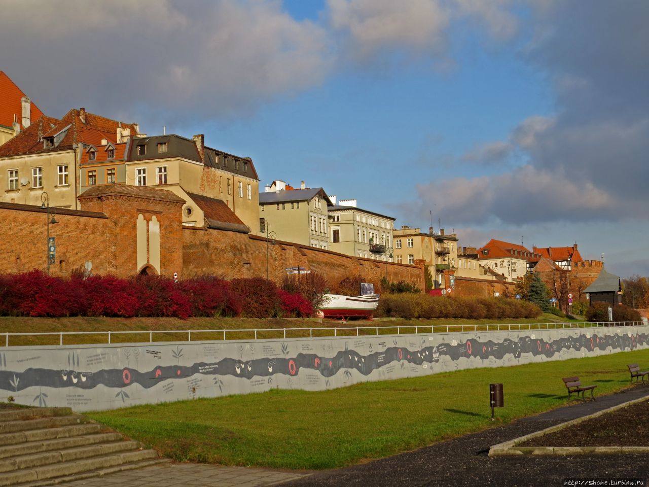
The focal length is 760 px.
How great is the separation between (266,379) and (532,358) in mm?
27056

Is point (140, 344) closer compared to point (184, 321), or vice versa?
point (140, 344)

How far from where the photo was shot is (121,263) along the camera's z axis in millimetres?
42438

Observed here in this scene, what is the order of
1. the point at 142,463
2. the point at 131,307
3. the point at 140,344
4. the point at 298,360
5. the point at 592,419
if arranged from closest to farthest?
the point at 142,463
the point at 592,419
the point at 140,344
the point at 298,360
the point at 131,307

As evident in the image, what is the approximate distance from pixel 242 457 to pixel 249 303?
94.1ft

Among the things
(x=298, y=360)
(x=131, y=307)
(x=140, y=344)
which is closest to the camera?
(x=140, y=344)

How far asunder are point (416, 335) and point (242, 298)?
430 inches

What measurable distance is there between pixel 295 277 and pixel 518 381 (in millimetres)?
23966

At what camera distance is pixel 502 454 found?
558 inches

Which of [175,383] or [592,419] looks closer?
[592,419]

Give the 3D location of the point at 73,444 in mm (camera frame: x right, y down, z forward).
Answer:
(-4757, 3806, 14320)

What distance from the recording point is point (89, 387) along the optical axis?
21.3 metres

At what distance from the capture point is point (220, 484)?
1276 cm

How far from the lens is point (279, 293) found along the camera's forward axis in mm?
46125

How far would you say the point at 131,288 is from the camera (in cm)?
3522

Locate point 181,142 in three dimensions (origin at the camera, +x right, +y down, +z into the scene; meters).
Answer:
(-12.56, -8.82, 66.31)

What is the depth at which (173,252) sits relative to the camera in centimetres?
4631

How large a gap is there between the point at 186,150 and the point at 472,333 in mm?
34264

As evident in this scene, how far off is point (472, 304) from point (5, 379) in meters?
56.2

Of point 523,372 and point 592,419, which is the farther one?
point 523,372

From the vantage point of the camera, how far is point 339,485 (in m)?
12.4

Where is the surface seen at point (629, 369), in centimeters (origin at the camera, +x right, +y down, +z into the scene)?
(1258, 519, 3116)

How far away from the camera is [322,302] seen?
50.8 metres
